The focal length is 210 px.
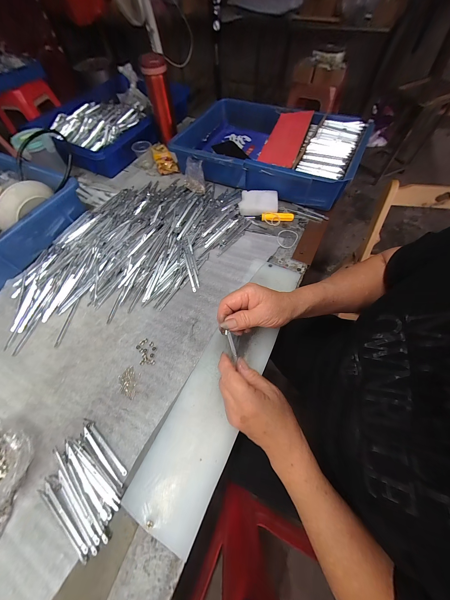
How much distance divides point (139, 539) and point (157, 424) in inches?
4.35

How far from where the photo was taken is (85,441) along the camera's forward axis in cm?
27.7

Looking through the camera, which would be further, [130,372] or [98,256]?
[98,256]

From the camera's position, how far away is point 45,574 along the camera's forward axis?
0.222m

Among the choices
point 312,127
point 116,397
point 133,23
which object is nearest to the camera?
point 116,397

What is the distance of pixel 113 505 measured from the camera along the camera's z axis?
0.245m

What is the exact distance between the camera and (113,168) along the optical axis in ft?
1.867

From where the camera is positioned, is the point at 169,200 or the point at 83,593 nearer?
the point at 83,593

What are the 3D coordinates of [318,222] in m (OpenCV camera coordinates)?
(0.201, -0.167, 0.453)

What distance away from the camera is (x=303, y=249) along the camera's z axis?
0.420 m

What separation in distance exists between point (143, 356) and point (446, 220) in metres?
1.681

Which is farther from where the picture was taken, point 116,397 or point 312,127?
point 312,127

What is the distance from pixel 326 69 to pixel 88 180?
125.0 centimetres

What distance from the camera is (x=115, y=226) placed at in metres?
0.431

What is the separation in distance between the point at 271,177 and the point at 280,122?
0.597 ft

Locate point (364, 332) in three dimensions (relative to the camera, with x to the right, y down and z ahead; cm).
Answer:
(16.5, 3.9, 25.0)

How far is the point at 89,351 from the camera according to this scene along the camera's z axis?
0.343 m

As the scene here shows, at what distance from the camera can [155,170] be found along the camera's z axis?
0.578m

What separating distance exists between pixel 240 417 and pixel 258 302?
128mm

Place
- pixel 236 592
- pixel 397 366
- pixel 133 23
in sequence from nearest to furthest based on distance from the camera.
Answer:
pixel 397 366 < pixel 236 592 < pixel 133 23

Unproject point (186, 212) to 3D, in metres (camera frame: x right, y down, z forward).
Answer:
(-0.081, -0.185, 0.446)

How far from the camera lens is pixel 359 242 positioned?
45.75 inches

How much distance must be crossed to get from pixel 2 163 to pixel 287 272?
0.700 m
